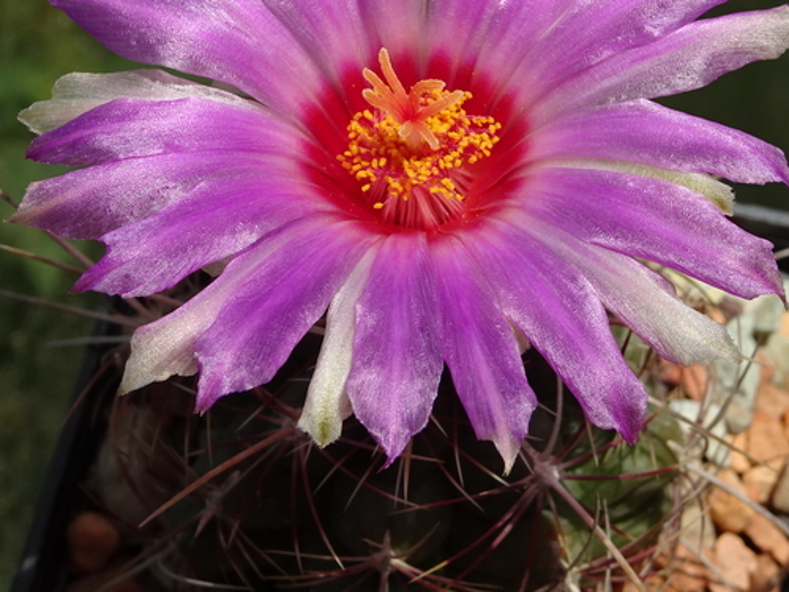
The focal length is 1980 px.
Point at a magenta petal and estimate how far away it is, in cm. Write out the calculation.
Position in the image: (169, 131)
Endpoints: (30, 144), (292, 128)
Apparent span = sqrt((292 - 30)^2 + (144 - 128)^2) = 262 px
Actual span: about 2.2 cm
Distance = focal length * actual span / apparent span = 1980 * 2.2 / 262 = 16.6 cm
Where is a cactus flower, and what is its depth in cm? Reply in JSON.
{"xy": [406, 133], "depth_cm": 18.3}
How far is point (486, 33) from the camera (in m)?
0.185
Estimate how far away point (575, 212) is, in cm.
16.6
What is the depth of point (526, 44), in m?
0.183
